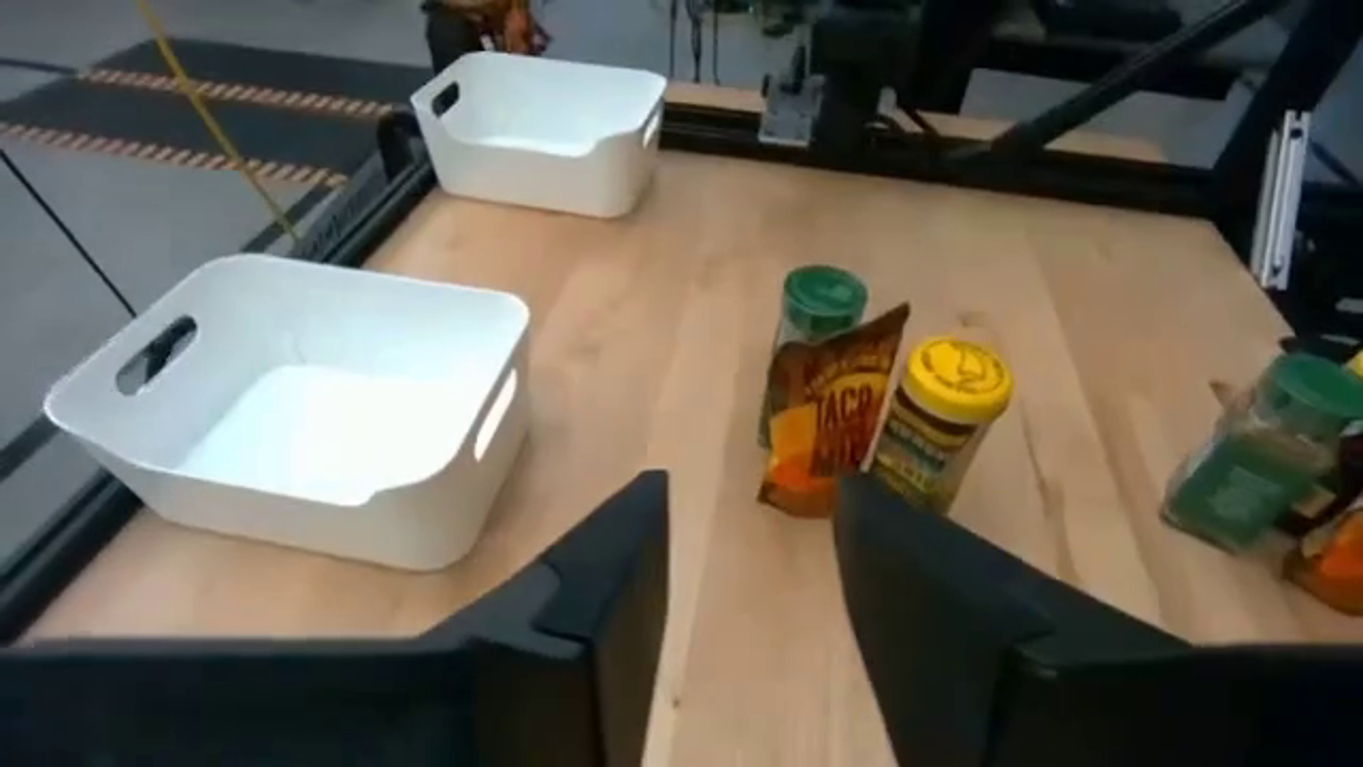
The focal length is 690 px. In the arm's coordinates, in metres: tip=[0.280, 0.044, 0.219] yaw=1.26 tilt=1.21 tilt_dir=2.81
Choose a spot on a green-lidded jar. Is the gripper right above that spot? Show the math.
Green-lidded jar: pixel (1266, 457)
Where the gripper would land: below the image
Error right in the image ~ 0.285 m
Error up in the image ~ 0.164 m
Image right, in the arm's axes = (cos(yaw), sin(yaw)) = (cos(1.26), sin(1.26)) = (0.306, 0.952)
Image up, in the arm's axes = (-sin(yaw), cos(yaw)) = (-0.952, 0.306)
Move = error right * image right + error up * image up = 0.285 * (0.306, 0.952) + 0.164 * (-0.952, 0.306) = (-0.069, 0.322) m
Goal = tip + move = (0.280, 0.044) + (-0.069, 0.322) = (0.211, 0.366) m
Distance to move = sqrt((-0.069)**2 + 0.322**2) = 0.329 m
Lined up (within 0.02 m)? 0.329 >= 0.02, so no
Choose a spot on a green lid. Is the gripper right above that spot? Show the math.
Green lid: pixel (825, 290)
Where the gripper would land: below the image
Error right in the image ~ 0.066 m
Error up in the image ~ 0.231 m
Image right, in the arm's axes = (cos(yaw), sin(yaw)) = (cos(1.26), sin(1.26)) = (0.306, 0.952)
Image up, in the arm's axes = (-sin(yaw), cos(yaw)) = (-0.952, 0.306)
Move = error right * image right + error up * image up = 0.066 * (0.306, 0.952) + 0.231 * (-0.952, 0.306) = (-0.200, 0.134) m
Goal = tip + move = (0.280, 0.044) + (-0.200, 0.134) = (0.080, 0.178) m
Distance to move = sqrt((-0.200)**2 + 0.134**2) = 0.241 m
Lined up (within 0.02 m)? 0.241 >= 0.02, so no
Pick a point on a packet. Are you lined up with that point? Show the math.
Packet: pixel (825, 376)
Where the gripper would land: below the image
Error right in the image ~ 0.060 m
Error up in the image ~ 0.178 m
Image right, in the arm's axes = (cos(yaw), sin(yaw)) = (cos(1.26), sin(1.26)) = (0.306, 0.952)
Image up, in the arm's axes = (-sin(yaw), cos(yaw)) = (-0.952, 0.306)
Move = error right * image right + error up * image up = 0.060 * (0.306, 0.952) + 0.178 * (-0.952, 0.306) = (-0.151, 0.112) m
Goal = tip + move = (0.280, 0.044) + (-0.151, 0.112) = (0.129, 0.156) m
Distance to move = sqrt((-0.151)**2 + 0.112**2) = 0.188 m
Lined up (within 0.02 m)? 0.188 >= 0.02, so no
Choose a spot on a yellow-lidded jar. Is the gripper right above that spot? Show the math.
Yellow-lidded jar: pixel (953, 393)
Where the gripper would land: below the image
Error right in the image ~ 0.113 m
Error up in the image ~ 0.159 m
Image right, in the arm's axes = (cos(yaw), sin(yaw)) = (cos(1.26), sin(1.26)) = (0.306, 0.952)
Image up, in the arm's axes = (-sin(yaw), cos(yaw)) = (-0.952, 0.306)
Move = error right * image right + error up * image up = 0.113 * (0.306, 0.952) + 0.159 * (-0.952, 0.306) = (-0.117, 0.156) m
Goal = tip + move = (0.280, 0.044) + (-0.117, 0.156) = (0.163, 0.200) m
Distance to move = sqrt((-0.117)**2 + 0.156**2) = 0.195 m
Lined up (within 0.02 m)? 0.195 >= 0.02, so no
